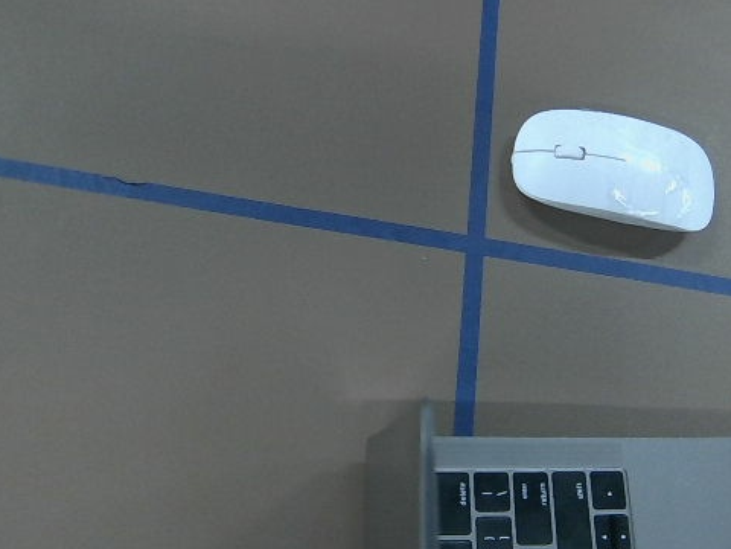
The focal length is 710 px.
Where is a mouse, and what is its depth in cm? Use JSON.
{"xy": [617, 168], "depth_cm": 37.1}
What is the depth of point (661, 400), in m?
0.361
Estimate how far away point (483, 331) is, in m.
0.358
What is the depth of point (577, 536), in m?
0.302
